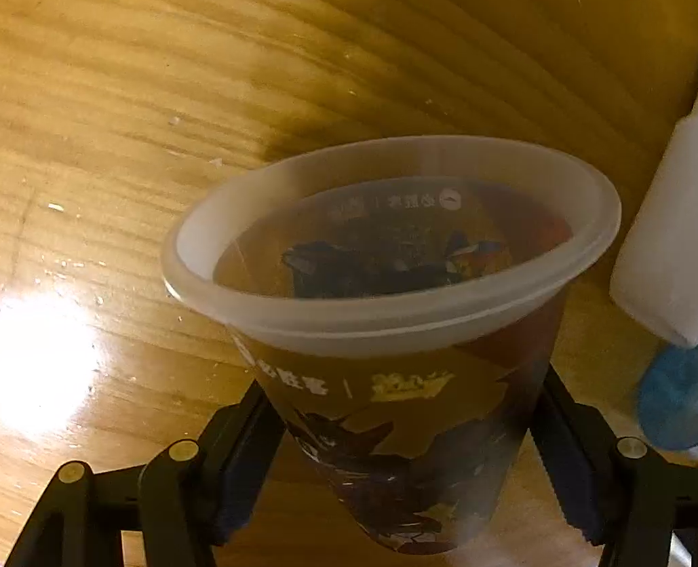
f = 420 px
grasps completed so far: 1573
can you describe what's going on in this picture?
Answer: a printed plastic cup is between two dark gripper fingers, above a shiny wooden surface. part of a white object and something blue show at the right edge, and there's a bright glare on the wood at the left.
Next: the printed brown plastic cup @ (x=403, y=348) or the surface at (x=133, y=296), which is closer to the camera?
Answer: the printed brown plastic cup @ (x=403, y=348)
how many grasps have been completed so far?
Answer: 1573 grasps have been completed so far.
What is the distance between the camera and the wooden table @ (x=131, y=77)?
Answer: about 10.2 cm
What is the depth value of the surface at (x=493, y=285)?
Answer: about 5.7 cm
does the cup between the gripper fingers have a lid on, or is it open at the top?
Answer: it's open at the top, with no lid on it.
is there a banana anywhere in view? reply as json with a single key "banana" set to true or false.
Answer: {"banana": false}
